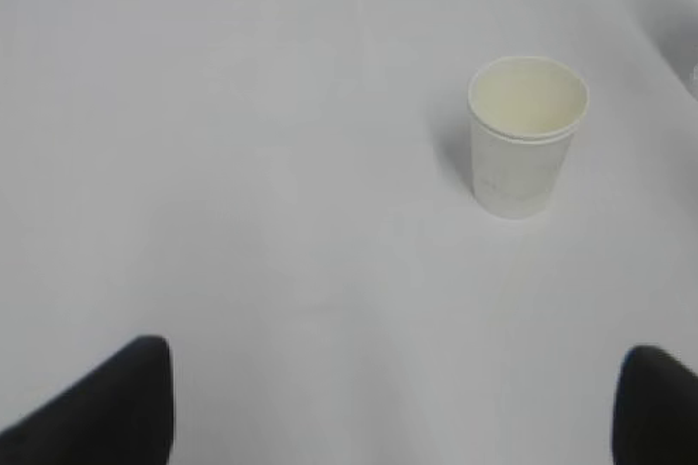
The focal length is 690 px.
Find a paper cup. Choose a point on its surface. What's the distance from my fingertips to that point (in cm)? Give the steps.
Where the fingertips would meet: at (400, 373), depth ≈ 12.0 cm
Paper cup: at (526, 100), depth ≈ 44.4 cm
Forward = object depth − fingertip depth = 44.4 − 12.0 = 32.4 cm
Right of the fingertips ≈ 8.7 cm
Down from the fingertips ≈ -8.9 cm
Straight-line distance = √(forward² + right² + down²) = √(32.4² + 8.7² + (-8.9)²) = 34.7 cm
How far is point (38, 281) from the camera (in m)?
0.421
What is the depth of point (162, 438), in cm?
11.4
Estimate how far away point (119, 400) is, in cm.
9.7
